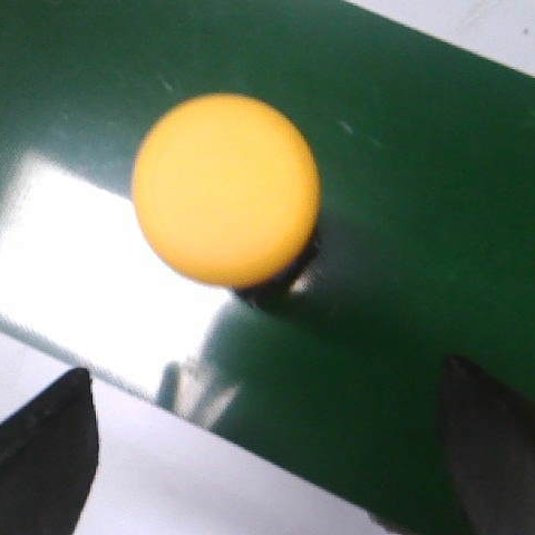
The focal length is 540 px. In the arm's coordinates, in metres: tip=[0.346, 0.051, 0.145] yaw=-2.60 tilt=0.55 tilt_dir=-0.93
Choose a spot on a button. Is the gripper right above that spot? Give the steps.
Button: at (226, 184)
Spot straight below the gripper: (282, 387)
Error right in the picture ≈ -0.005 m
Error up in the picture ≈ 0.039 m
Picture right, in the arm's axes = (cos(yaw), sin(yaw)) = (cos(-2.60), sin(-2.60)) = (-0.857, -0.516)
Picture up, in the arm's axes = (-sin(yaw), cos(yaw)) = (0.516, -0.857)
Move = error right × picture right + error up × picture up = -0.005 × (-0.857, -0.516) + 0.039 × (0.516, -0.857) = (0.024, -0.031) m
Target = tip + move = (0.346, 0.051) + (0.024, -0.031) = (0.370, 0.020) m
Distance to move = √(0.024² + (-0.031)²) = 0.039 m
Lined up (within 0.02 m)? 0.039 ≥ 0.02, so no
